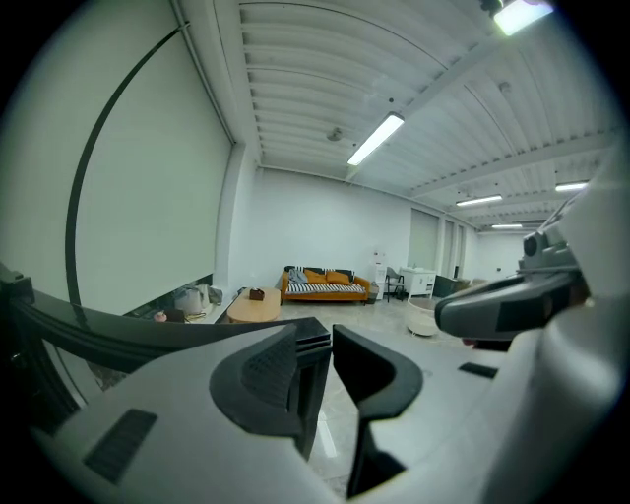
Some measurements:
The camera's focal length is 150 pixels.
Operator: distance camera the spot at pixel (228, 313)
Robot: 122.2 cm.
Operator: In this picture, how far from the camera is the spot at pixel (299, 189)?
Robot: 316.0 cm.
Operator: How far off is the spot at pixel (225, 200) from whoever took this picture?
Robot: 190.8 cm.
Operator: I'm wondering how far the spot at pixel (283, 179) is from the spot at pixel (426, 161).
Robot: 297.5 cm.
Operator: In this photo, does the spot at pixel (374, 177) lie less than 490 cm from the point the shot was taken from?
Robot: Yep.
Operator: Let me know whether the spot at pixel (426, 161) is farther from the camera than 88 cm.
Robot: Yep.
